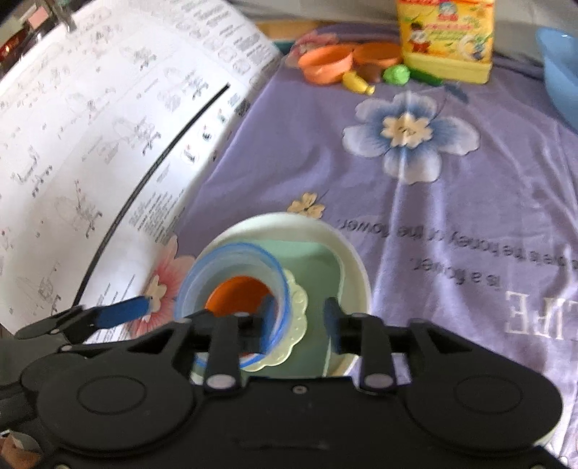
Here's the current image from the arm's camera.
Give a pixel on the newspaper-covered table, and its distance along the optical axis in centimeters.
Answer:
not visible
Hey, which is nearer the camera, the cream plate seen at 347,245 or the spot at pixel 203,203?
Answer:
cream plate seen at 347,245
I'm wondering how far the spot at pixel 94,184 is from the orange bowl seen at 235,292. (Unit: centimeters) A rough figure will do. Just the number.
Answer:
31
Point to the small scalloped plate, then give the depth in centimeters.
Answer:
298,321, 21cm
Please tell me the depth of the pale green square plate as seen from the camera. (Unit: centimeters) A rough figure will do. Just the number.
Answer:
24
